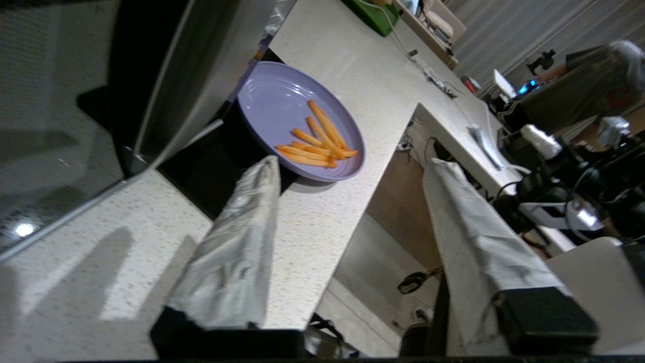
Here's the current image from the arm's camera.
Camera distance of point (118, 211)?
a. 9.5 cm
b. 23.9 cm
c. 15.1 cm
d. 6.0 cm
b. 23.9 cm
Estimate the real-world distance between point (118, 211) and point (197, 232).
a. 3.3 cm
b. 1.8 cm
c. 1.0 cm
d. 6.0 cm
d. 6.0 cm
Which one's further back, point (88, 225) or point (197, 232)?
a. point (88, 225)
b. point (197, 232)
b. point (197, 232)
